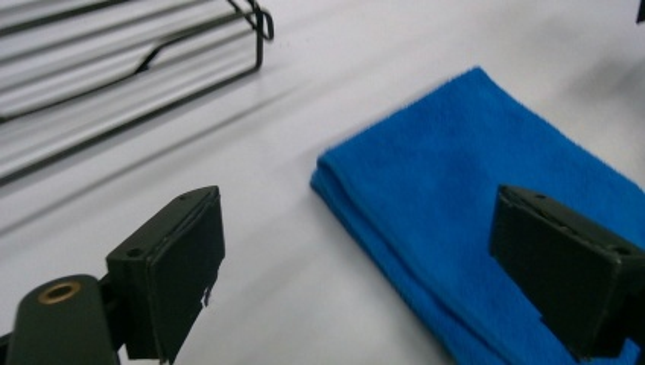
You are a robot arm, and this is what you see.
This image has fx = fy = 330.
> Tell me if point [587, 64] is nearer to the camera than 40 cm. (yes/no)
yes
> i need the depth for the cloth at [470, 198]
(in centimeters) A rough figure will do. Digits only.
17
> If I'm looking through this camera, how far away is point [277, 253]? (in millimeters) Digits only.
162
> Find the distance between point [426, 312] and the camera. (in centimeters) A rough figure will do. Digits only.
15
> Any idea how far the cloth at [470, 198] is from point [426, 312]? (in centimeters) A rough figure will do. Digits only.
7
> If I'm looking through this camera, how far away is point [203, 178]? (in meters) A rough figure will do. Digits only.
0.18
